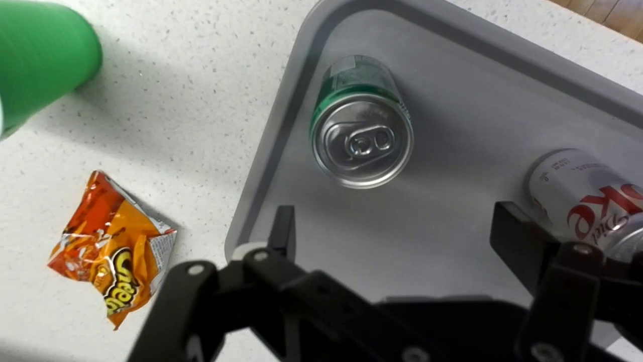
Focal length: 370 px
The spot at pixel [35, 105] is how far from the camera? I need it in cm. Roughly is fine.
21
If you measured from the camera, would the spot at pixel [152, 103] or the spot at pixel [557, 74] be closer?
spot at pixel [557, 74]
The spot at pixel [212, 120] — depth? I need it in cm. Roughly is fine.
30
farther from camera: the spot at pixel [620, 31] or the spot at pixel [481, 263]?
spot at pixel [481, 263]
How far do you reckon the spot at pixel [557, 74] is from the spot at pixel [620, 31]? I need it in cm. Roughly is fine.
5
What's the distance from my viewpoint to the spot at pixel [626, 16]? I need it in cm. Roughly is fine.
25
Work out how far the spot at pixel [152, 103] is from the spot at pixel [35, 105]. I need it in cm. Roughly is fine.
9
